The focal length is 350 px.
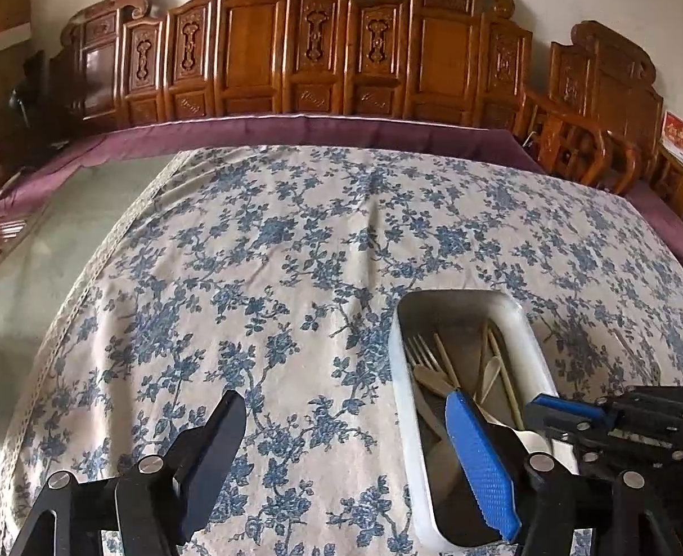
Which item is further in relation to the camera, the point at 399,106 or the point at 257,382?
the point at 399,106

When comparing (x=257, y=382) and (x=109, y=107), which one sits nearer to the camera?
(x=257, y=382)

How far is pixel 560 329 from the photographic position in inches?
13.27

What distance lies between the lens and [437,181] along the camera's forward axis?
1.852 ft

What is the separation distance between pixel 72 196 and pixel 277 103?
846 mm

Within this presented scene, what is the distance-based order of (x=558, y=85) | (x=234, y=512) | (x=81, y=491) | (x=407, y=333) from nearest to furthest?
1. (x=81, y=491)
2. (x=234, y=512)
3. (x=407, y=333)
4. (x=558, y=85)

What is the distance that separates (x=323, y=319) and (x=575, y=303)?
31.9 cm

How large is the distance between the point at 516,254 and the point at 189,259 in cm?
42.6

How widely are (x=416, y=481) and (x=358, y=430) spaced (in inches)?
2.77

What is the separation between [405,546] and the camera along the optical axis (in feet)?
0.611

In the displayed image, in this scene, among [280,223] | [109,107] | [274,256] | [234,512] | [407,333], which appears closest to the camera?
[234,512]

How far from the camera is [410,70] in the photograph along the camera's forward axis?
107.9 cm

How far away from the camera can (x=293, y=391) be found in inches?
10.93

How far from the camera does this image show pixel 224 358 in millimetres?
297

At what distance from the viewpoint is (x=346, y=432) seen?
0.253 meters

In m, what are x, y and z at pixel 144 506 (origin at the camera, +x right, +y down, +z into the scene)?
(-0.047, 0.052, 0.058)

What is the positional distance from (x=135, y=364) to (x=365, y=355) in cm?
22.3

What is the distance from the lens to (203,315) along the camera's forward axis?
1.088ft

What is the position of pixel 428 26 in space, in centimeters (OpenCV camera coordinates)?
(30.7, -92.4, 98.7)

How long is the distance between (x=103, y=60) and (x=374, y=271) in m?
1.563

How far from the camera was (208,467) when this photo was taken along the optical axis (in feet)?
0.268

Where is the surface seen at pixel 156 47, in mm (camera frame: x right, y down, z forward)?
(-737, -941, 1015)
